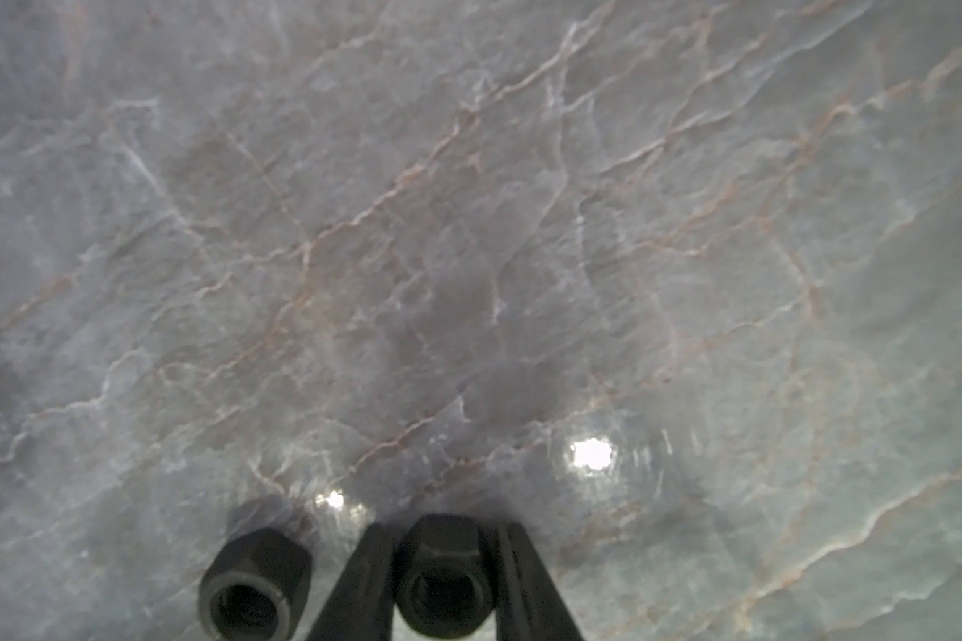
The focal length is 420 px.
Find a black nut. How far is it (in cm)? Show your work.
Pixel: (253, 591)
Opposite edges: (205, 572), (302, 609)
Span in pixels = sqrt((302 - 205)^2 + (609 - 572)^2) = 104 px
Physical span: about 2.2 cm
Distance = focal length * physical span / span in pixels = 420 * 2.2 / 104 = 8.9 cm
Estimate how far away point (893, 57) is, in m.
0.07
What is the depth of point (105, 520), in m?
0.10
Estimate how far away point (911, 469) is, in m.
0.09
